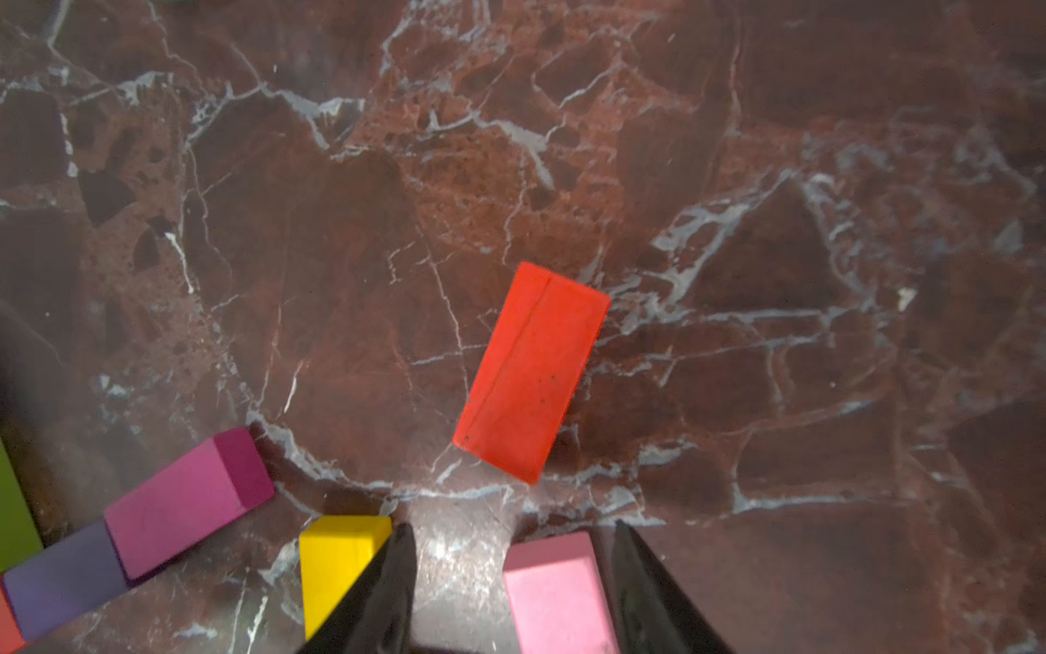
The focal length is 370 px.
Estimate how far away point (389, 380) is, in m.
0.138
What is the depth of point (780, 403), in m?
0.115
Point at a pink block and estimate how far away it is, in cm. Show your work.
Position in the image: (216, 482)
Edge pixels: (115, 545), (259, 456)
Size in the image = sqrt((259 - 115)^2 + (545 - 456)^2) = 169 px
Physical size ≈ 6.3 cm
Distance = focal length * physical size / size in the image = 370 * 6.3 / 169 = 13.8 cm
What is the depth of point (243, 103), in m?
0.148
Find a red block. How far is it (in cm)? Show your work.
Position in the image: (553, 312)
Edge pixels: (491, 464), (567, 279)
Size in the image = sqrt((567 - 491)^2 + (464 - 279)^2) = 200 px
Physical size ≈ 5.9 cm
Distance = focal length * physical size / size in the image = 370 * 5.9 / 200 = 10.9 cm
